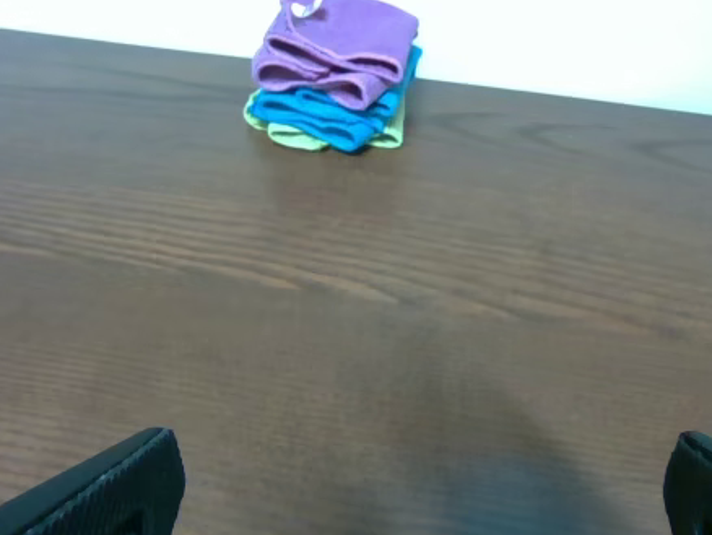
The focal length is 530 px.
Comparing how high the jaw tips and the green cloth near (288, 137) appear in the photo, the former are lower.
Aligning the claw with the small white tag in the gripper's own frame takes 0.092 meters to the left and 0.074 meters up.
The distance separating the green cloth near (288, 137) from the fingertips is 0.398 meters.
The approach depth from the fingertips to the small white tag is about 0.387 meters.
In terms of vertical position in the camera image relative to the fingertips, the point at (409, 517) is further down.
